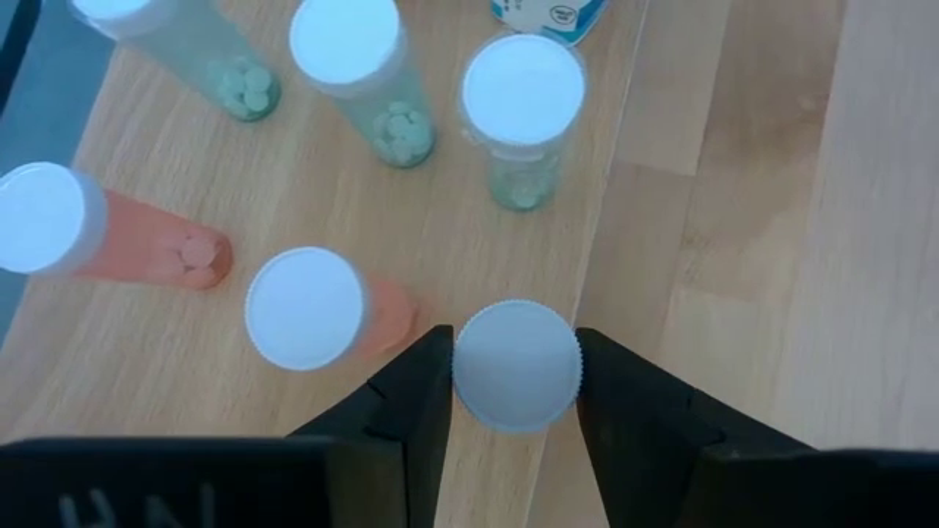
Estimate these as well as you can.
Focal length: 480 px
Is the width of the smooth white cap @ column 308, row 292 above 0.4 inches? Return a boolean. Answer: True
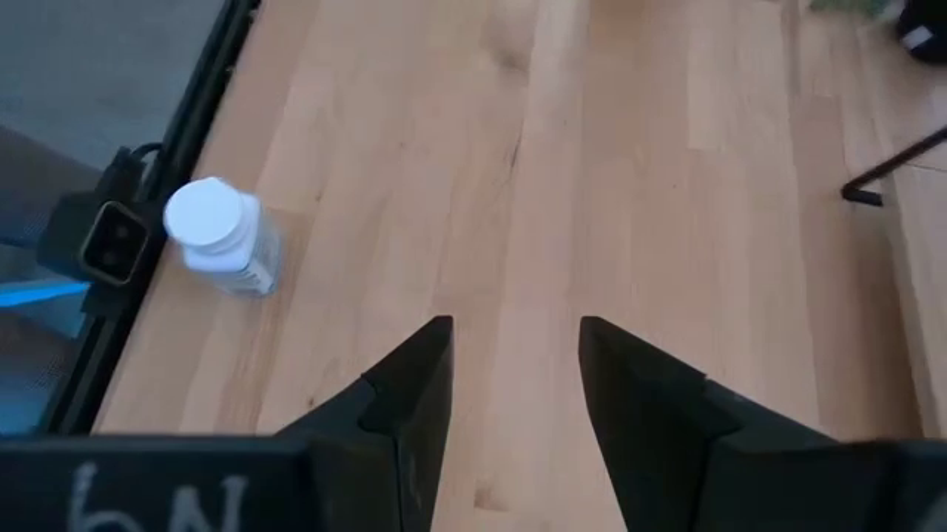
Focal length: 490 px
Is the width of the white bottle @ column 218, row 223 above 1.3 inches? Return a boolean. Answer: True
